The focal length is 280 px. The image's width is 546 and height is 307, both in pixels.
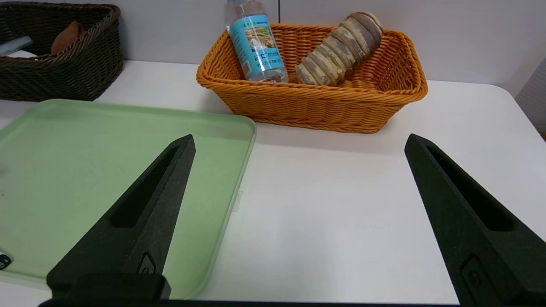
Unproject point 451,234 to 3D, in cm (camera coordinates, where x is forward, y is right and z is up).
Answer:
(8.9, 5.7, -2.5)

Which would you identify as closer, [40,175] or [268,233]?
[268,233]

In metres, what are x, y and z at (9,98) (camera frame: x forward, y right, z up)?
(0.478, -0.462, 0.102)

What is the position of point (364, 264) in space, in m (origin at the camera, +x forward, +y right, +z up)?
(0.273, 0.088, -0.106)

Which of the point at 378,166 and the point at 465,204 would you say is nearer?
the point at 465,204

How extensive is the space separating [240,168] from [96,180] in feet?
0.60

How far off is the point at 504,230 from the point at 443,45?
1.574ft

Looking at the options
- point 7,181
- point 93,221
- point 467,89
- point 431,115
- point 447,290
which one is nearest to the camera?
point 447,290

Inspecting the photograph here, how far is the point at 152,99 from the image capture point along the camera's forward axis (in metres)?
0.48

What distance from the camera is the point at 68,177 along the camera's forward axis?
0.36 m

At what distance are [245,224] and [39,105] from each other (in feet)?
1.37

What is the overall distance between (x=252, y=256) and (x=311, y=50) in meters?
0.35

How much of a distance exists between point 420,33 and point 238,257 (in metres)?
0.44

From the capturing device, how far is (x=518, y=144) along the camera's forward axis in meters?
0.39

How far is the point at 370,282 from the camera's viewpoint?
26.1cm

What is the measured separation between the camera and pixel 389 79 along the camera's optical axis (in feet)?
1.40

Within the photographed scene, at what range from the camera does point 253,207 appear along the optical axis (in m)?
0.32

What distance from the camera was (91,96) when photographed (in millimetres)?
470

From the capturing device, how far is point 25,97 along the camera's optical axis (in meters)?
0.47

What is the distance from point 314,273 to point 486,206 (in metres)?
0.21

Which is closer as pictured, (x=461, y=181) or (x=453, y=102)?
(x=461, y=181)

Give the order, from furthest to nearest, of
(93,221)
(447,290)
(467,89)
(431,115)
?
(467,89), (431,115), (93,221), (447,290)

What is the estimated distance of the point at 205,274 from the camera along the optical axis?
0.27 metres
